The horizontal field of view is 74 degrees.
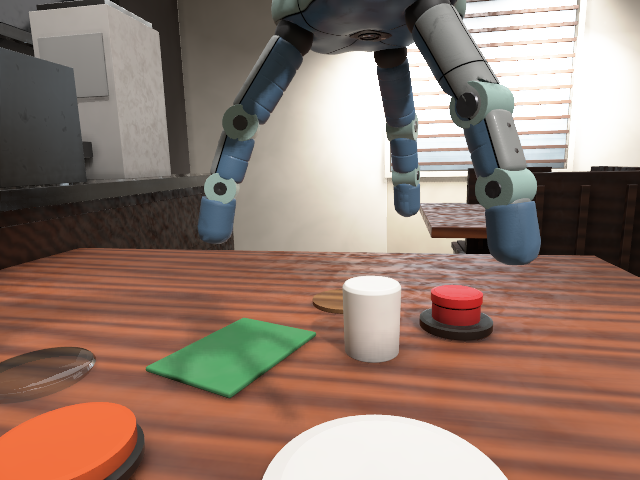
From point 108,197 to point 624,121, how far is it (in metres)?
3.30

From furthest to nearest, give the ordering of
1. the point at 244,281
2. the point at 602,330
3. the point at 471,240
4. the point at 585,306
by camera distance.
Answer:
the point at 471,240, the point at 244,281, the point at 585,306, the point at 602,330

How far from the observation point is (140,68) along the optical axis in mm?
1790

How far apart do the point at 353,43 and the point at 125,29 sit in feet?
5.99

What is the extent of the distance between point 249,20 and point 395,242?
2.08 metres

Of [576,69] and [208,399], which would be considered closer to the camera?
[208,399]

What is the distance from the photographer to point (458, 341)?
0.56 meters

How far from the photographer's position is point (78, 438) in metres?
0.33

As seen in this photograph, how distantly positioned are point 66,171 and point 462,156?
8.721 feet

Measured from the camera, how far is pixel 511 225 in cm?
15.4

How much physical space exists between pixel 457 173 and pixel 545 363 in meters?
2.86

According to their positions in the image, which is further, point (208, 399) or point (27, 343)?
point (27, 343)

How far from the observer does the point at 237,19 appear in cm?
328.5

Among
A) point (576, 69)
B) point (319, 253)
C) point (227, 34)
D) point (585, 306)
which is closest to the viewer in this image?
point (585, 306)

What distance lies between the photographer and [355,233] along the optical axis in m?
3.43

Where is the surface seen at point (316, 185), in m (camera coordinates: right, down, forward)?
(-0.028, -0.441, 3.412)

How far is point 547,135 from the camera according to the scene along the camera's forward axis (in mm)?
3052

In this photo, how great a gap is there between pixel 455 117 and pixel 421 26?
41 mm

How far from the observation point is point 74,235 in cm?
125.3

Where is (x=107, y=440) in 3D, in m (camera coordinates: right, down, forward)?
(-0.165, 0.155, 0.327)

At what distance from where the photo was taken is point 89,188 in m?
1.28

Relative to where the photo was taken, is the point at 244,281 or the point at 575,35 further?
the point at 575,35

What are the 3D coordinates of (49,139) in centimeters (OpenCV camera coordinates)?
(-82.7, -30.7, 128.8)
